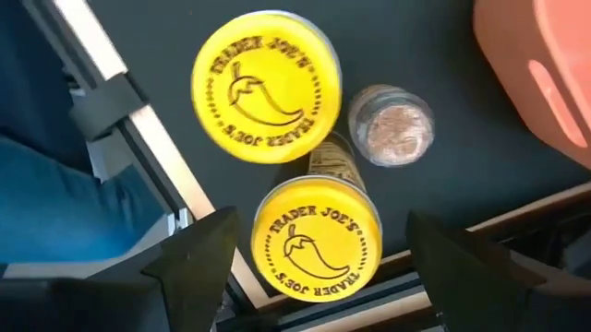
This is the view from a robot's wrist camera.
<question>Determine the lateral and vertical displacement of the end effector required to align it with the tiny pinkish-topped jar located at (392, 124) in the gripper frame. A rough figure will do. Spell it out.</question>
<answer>Three centimetres right / two centimetres up</answer>
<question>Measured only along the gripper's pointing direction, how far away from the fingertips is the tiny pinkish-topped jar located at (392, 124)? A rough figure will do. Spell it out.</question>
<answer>Four centimetres</answer>
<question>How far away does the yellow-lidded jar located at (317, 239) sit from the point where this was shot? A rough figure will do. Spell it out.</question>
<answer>Eleven centimetres</answer>
